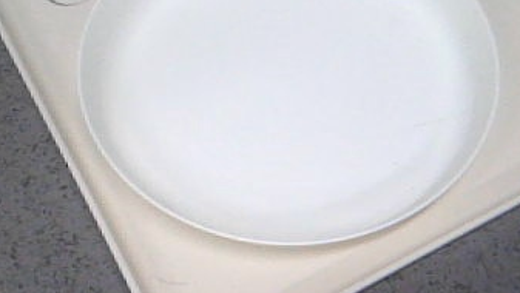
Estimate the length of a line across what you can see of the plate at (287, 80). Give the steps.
Actual size ≈ 18.4 cm
Edge pixels: (79, 75), (497, 75)
Size in pixels = 497 - 79 = 418 px
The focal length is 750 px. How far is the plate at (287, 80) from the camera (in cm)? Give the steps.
Depth = focal length × actual size / size in pixels = 750 × 18.4 / 418 = 33.0 cm
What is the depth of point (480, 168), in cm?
33.2
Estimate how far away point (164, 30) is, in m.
0.364
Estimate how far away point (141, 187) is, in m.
0.312
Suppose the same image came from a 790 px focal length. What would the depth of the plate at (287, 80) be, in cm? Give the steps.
Depth = focal length × actual size / size in pixels = 790 × 18.4 / 418 = 34.8 cm
